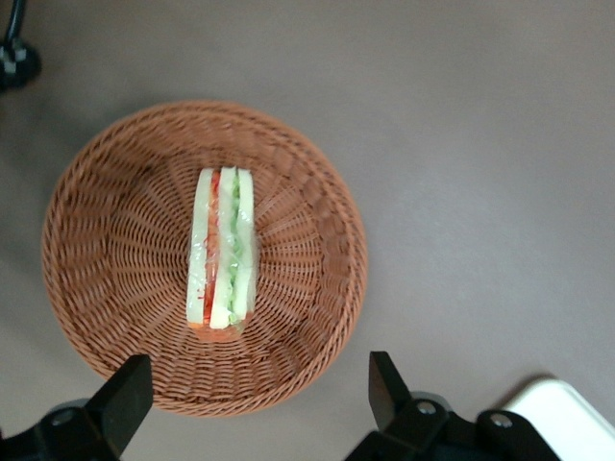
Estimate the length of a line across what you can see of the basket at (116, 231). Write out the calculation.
True span ≈ 29.2 cm
Edges: (61, 179), (350, 335)
Apparent span = sqrt((350 - 61)^2 + (335 - 179)^2) = 328 px
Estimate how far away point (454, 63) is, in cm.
36.9
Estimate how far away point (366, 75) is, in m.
0.368
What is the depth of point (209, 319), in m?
0.264
